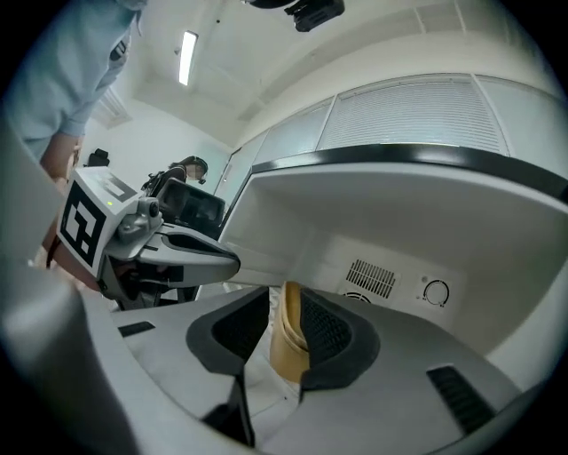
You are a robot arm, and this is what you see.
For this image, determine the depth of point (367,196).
approx. 4.4 in

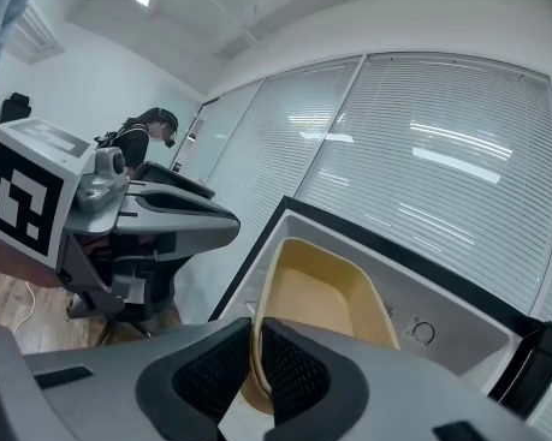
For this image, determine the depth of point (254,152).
approx. 55.5 in

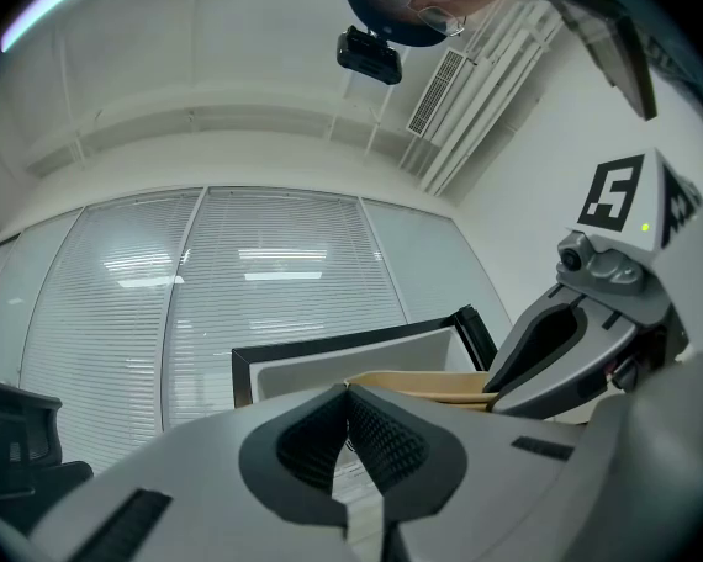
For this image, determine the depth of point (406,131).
approx. 70.5 in

